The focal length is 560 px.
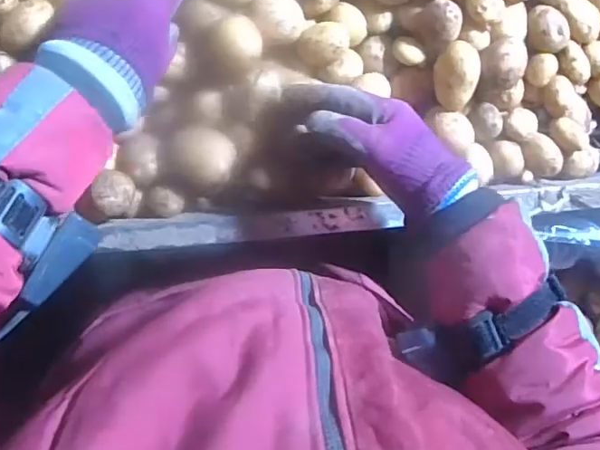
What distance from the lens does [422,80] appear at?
492 mm

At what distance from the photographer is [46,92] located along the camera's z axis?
0.31 meters

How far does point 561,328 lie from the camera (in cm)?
35.5

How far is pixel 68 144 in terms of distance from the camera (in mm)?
320

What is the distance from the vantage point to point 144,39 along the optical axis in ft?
1.31

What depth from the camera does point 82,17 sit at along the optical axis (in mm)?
408

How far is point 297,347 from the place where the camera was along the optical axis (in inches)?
10.13
